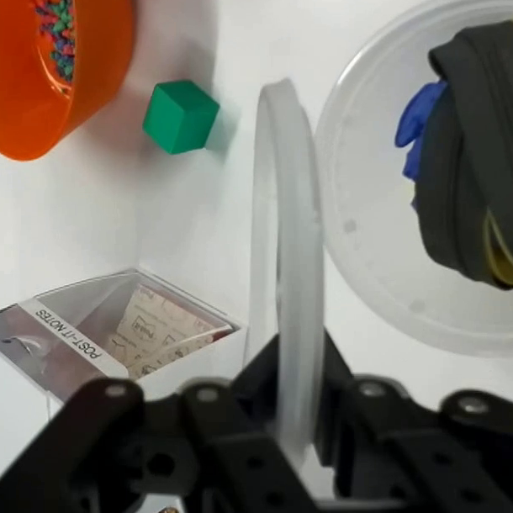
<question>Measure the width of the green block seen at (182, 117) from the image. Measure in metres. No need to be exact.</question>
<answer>0.04 m</answer>
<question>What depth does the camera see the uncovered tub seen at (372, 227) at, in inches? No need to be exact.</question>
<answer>9 in</answer>
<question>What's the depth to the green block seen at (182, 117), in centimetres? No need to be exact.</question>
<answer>35 cm</answer>
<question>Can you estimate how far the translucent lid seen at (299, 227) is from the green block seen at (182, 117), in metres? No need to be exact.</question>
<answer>0.23 m</answer>
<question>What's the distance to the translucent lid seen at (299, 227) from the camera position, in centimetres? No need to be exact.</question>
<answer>13 cm</answer>
